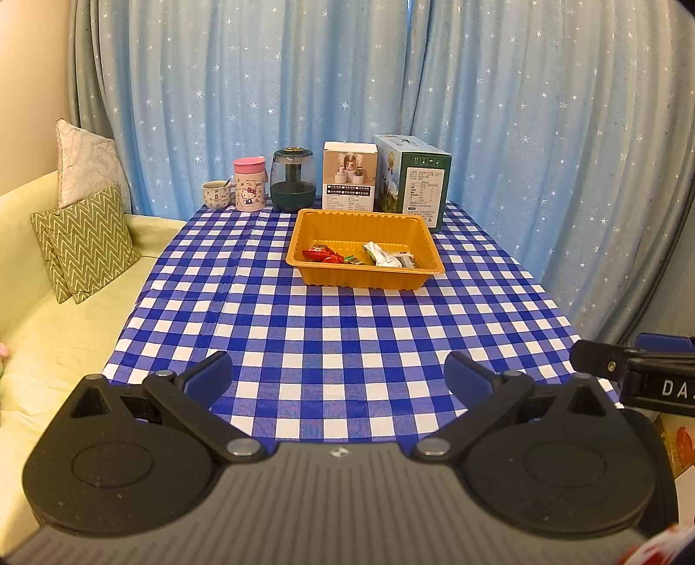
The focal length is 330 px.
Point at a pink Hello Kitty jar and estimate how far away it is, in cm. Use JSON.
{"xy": [249, 185], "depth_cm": 83.2}
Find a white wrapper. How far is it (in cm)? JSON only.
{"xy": [384, 255], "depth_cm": 63.9}
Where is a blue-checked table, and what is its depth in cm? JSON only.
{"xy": [330, 330], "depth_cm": 49.8}
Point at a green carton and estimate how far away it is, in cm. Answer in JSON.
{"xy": [410, 182], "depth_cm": 71.6}
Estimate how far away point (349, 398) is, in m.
0.39
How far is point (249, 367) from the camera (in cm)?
42.5
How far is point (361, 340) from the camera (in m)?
0.48
